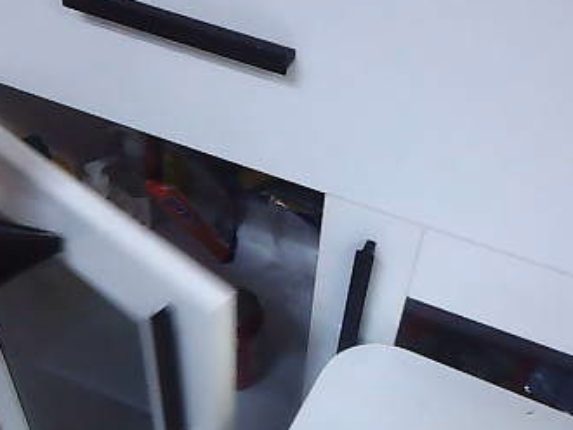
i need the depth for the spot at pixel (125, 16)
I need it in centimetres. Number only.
47.2
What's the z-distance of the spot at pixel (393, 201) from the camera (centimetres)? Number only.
49.4
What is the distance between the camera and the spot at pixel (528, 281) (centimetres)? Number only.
49.1
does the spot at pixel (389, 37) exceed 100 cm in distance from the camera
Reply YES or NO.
NO
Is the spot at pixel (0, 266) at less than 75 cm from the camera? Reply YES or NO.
YES
